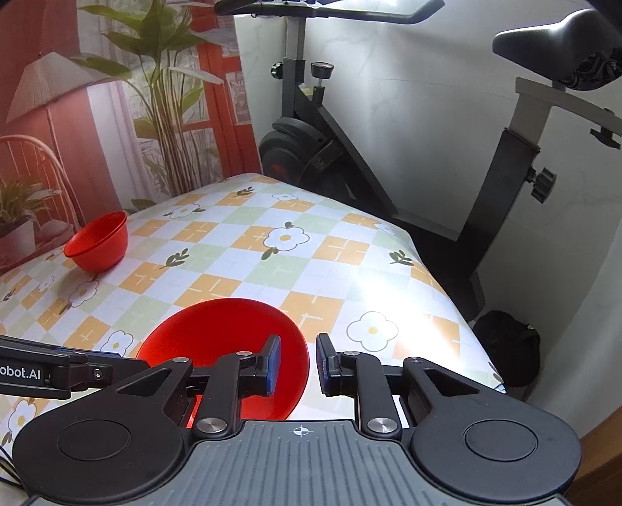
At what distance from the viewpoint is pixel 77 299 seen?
32.1 centimetres

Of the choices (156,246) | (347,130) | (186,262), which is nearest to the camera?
(186,262)

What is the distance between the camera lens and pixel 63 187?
52.3 centimetres

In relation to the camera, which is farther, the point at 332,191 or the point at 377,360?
the point at 332,191

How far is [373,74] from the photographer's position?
0.74 meters

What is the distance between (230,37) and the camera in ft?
1.79

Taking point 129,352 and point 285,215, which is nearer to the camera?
point 129,352

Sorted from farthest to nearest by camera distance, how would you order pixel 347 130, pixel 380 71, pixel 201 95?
pixel 347 130
pixel 380 71
pixel 201 95

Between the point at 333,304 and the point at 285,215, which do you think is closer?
the point at 333,304

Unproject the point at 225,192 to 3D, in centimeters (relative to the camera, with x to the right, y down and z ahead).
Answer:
(-13.8, -14.9, 52.7)

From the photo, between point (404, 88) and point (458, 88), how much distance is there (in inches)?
7.02

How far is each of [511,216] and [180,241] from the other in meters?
0.77

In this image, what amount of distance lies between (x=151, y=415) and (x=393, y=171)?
3.154 ft

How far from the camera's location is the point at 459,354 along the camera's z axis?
204 mm

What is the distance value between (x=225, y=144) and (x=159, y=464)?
2.498ft

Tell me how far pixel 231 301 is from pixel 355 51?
94.9 centimetres

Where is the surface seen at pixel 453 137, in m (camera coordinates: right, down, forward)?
(0.425, -0.367, 0.649)

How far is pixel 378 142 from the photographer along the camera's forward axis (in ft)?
2.85

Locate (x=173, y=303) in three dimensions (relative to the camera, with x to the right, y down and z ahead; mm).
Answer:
(-135, 35, 292)

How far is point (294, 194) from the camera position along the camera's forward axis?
1.640ft

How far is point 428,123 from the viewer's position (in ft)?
2.27

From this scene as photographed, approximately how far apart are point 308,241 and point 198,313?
200 millimetres

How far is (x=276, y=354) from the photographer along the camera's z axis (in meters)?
0.11
